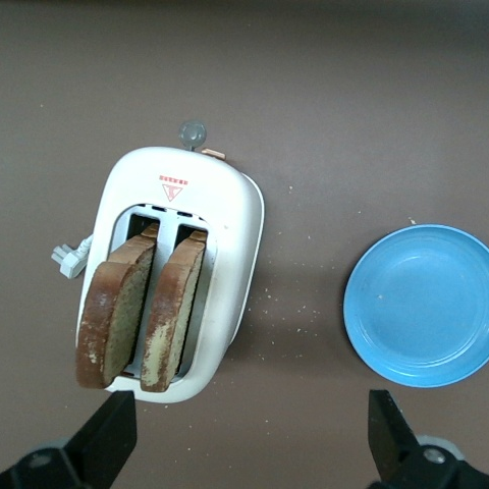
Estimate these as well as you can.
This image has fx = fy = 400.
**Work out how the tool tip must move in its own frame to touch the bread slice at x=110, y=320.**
left: 101 millimetres, up: 6 millimetres, forward: 97 millimetres

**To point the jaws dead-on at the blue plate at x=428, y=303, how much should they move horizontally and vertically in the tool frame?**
right: 194 millimetres, down: 32 millimetres

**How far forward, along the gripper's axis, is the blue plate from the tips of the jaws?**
around 318 millimetres

